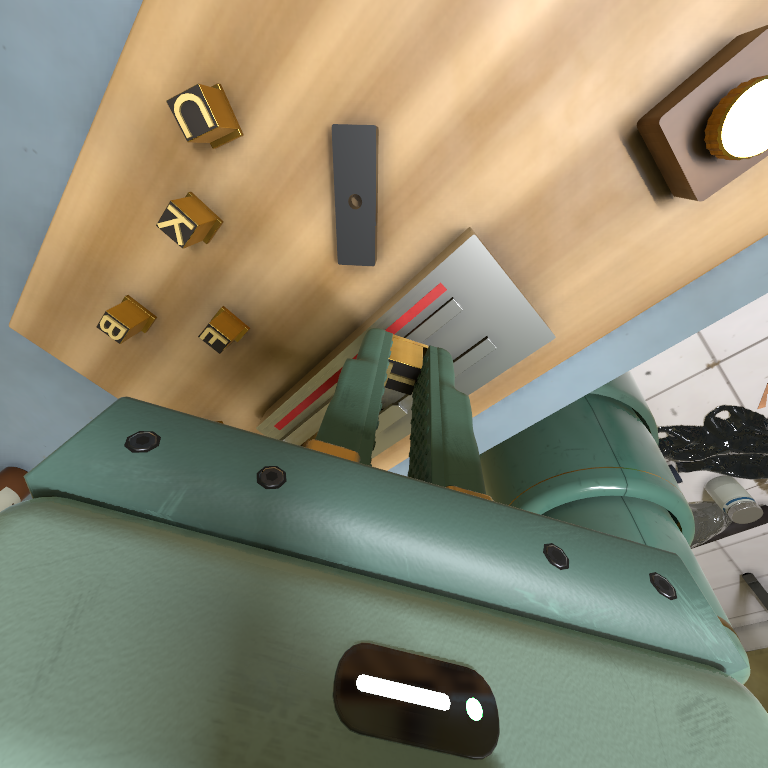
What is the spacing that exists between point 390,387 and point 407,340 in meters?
0.02

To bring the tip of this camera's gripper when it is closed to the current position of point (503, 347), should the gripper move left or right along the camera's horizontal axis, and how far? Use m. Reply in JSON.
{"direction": "right", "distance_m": 0.056}

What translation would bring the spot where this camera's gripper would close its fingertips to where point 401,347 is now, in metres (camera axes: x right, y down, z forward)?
(-0.001, -0.005, 0.001)

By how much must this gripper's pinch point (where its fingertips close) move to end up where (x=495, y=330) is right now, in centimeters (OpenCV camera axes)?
(5.0, -1.7, 3.8)

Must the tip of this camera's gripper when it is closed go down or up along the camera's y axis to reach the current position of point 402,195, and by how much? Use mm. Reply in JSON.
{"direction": "up", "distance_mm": 82}

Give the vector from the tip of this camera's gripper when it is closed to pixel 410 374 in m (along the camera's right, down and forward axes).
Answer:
(0.002, 0.007, -0.006)

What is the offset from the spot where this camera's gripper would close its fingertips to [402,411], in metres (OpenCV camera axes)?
(0.003, 0.027, 0.065)

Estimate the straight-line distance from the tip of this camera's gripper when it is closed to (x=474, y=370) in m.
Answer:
0.07

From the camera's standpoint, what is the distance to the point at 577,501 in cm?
44.8

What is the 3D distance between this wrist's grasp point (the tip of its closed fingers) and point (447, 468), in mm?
70

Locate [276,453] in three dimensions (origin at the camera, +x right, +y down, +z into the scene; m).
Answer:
(-0.019, 0.012, 0.063)

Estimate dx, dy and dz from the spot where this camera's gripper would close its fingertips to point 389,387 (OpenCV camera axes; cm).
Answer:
(-0.6, 1.2, -0.2)

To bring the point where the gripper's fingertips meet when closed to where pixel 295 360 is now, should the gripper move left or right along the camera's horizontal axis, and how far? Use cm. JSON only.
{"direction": "left", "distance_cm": 6.6}

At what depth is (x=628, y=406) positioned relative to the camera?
1.871 feet

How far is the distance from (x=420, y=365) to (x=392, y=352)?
0.01m

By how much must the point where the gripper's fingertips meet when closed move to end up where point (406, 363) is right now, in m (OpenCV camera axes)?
(0.001, 0.003, -0.008)

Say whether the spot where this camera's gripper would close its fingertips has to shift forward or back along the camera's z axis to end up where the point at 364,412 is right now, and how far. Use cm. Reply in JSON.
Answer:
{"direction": "back", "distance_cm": 5.4}

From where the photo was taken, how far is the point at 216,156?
176 mm

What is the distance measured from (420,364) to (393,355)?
0.038 feet

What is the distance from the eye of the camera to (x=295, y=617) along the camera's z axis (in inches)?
1.70
